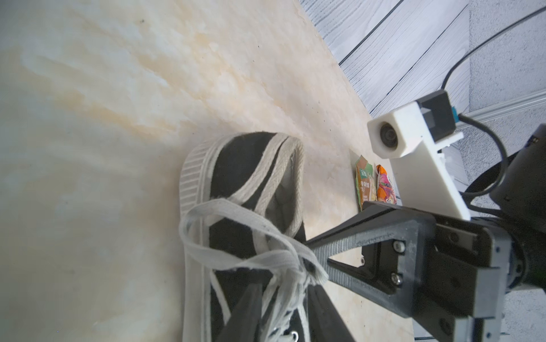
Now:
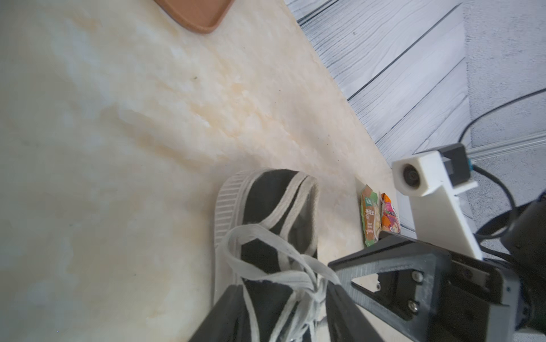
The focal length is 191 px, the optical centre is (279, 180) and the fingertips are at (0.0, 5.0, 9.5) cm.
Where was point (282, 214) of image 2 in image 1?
[258, 185]
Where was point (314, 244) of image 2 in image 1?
[299, 219]
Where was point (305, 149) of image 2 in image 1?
[292, 117]
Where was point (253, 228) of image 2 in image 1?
[217, 204]
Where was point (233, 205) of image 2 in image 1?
[198, 178]
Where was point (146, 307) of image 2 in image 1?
[95, 310]
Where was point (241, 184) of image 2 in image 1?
[206, 152]
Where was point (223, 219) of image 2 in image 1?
[189, 197]
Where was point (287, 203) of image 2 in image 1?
[264, 172]
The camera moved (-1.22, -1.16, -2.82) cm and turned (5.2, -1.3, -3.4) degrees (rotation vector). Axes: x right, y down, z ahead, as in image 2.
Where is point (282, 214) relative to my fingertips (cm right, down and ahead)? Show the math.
In image 1: (258, 185)
Lens distortion: small
Without the rotation = (258, 185) rotated by (-5.2, 1.3, 3.4) degrees = (261, 201)
Shift in x = 261 − 282 = -21 px
Pixels from centre = 261 − 279 = -18 px
Depth = (focal length × move right − pixels from centre × move ahead) ÷ shift = (191 × (-1.22) − (-18) × (-2.82)) ÷ (-21) = (-233.02 − 50.76) ÷ (-21) = -283.78 ÷ (-21) = 13.5 cm
Right of the camera ≈ 0.2 cm
Down from the camera ≈ 2.2 cm
From the fingertips = (right, down, depth) − fingertips = (0.2, 2.2, 13.5) − (0.0, 5.0, 9.5) = (0.2, -2.8, 4.0) cm
If I closed now, would that point be between the fingertips? no
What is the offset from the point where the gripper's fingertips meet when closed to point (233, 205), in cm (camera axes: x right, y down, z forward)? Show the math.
In image 1: (198, 178)
Lens distortion: small
Without the rotation = (198, 178) rotated by (-5.2, 1.3, 3.4) degrees = (203, 191)
Shift in x = 203 − 233 = -30 px
Pixels from centre = 203 − 279 = -76 px
Depth = (focal length × move right − pixels from centre × move ahead) ÷ shift = (191 × (-1.22) − (-76) × (-2.82)) ÷ (-30) = (-233.02 − 214.32) ÷ (-30) = -447.34 ÷ (-30) = 14.9 cm
Right of the camera ≈ -3.6 cm
Down from the camera ≈ 1.8 cm
From the fingertips = (right, down, depth) − fingertips = (-3.6, 1.8, 14.9) − (0.0, 5.0, 9.5) = (-3.6, -3.2, 5.4) cm
If I closed now, would that point be between the fingertips? no
